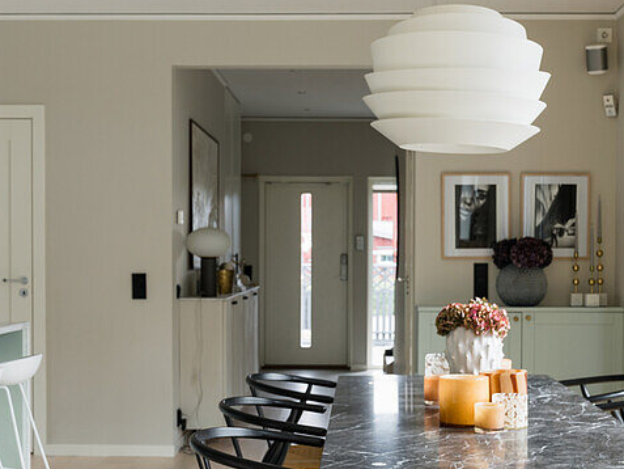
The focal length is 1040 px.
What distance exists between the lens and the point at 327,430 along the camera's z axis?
2.99m

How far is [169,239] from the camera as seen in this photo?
21.2 ft

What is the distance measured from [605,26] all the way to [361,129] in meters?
5.28

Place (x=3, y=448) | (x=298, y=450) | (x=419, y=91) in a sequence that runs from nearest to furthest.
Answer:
1. (x=419, y=91)
2. (x=298, y=450)
3. (x=3, y=448)

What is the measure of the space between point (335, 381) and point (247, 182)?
7.35 m

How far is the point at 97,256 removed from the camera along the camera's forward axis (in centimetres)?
646

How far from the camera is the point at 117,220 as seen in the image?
6458 millimetres

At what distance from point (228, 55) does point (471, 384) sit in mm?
3829

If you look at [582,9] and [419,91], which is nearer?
[419,91]

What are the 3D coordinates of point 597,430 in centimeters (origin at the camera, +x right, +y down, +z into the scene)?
(82, 56, 293)

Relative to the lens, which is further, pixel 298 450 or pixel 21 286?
pixel 21 286

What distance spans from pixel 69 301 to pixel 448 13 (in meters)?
4.18

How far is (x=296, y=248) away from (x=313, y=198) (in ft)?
1.88

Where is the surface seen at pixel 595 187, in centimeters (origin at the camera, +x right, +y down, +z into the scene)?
(172, -28, 628)

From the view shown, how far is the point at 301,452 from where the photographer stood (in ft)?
13.2

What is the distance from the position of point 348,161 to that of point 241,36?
5.02m

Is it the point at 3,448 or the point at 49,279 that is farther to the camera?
the point at 49,279

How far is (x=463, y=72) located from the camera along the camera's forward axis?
283cm

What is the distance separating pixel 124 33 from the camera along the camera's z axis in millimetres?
6461

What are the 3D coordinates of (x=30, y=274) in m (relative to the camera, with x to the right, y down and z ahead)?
(-1.74, 0.25, 6.50)

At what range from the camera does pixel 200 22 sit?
643 centimetres

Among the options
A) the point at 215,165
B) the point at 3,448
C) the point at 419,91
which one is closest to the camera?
the point at 419,91

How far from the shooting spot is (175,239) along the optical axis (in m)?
6.63
